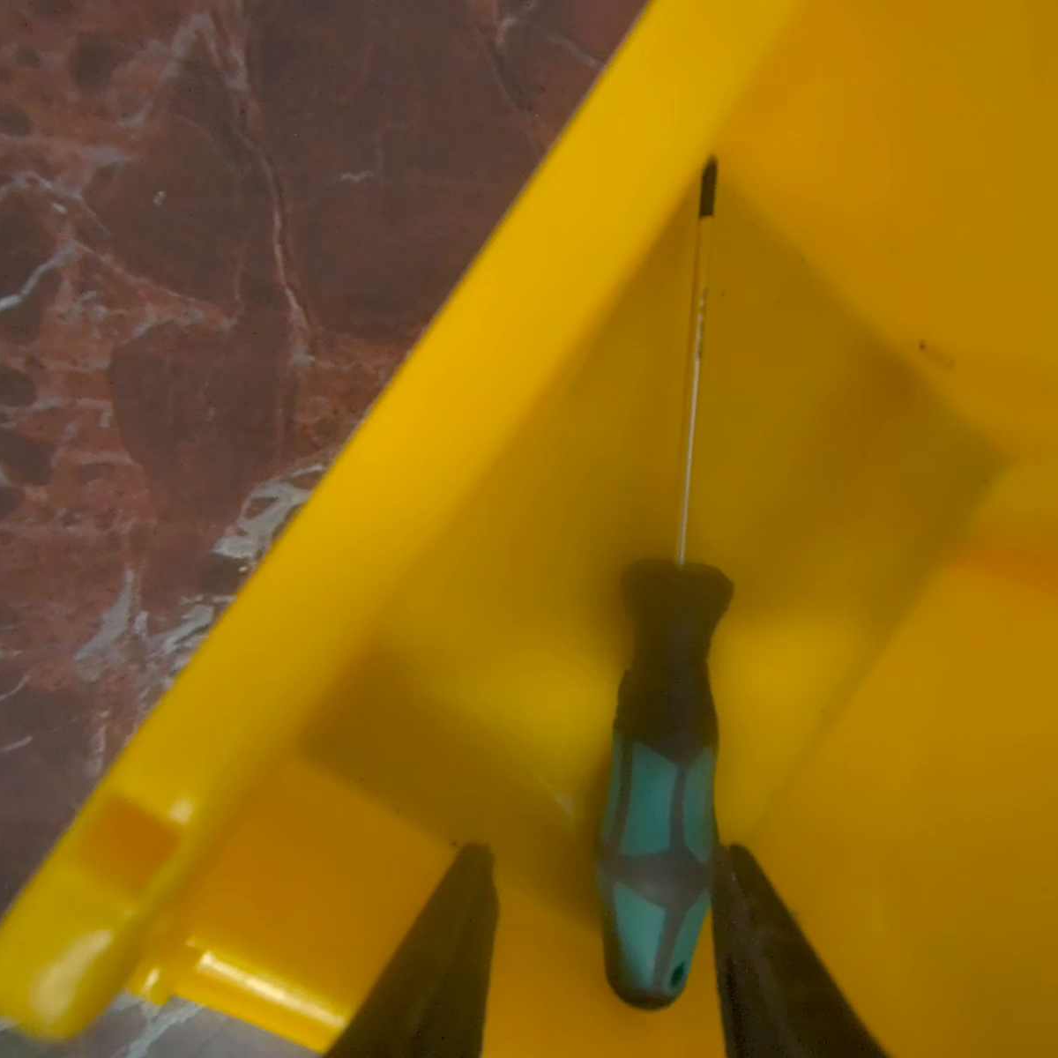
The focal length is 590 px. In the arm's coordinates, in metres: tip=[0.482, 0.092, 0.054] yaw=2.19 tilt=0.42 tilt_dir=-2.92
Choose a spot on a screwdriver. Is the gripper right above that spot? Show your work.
Screwdriver: pixel (657, 823)
Spot straight below the gripper: (576, 757)
Error right in the image ≈ 0.012 m
Error up in the image ≈ -0.002 m
Image right, in the arm's axes = (cos(yaw), sin(yaw)) = (cos(2.19), sin(2.19)) = (-0.580, 0.814)
Image up, in the arm's axes = (-sin(yaw), cos(yaw)) = (-0.814, -0.580)
Move = error right · image right + error up · image up = 0.012 · (-0.580, 0.814) + (-0.002) · (-0.814, -0.580) = (-0.005, 0.011) m
Target = tip + move = (0.482, 0.092) + (-0.005, 0.011) = (0.477, 0.103) m
Length of the move = √((-0.005)² + 0.011²) = 0.012 m
Lined up (within 0.02 m)? 0.012 < 0.02, so yes
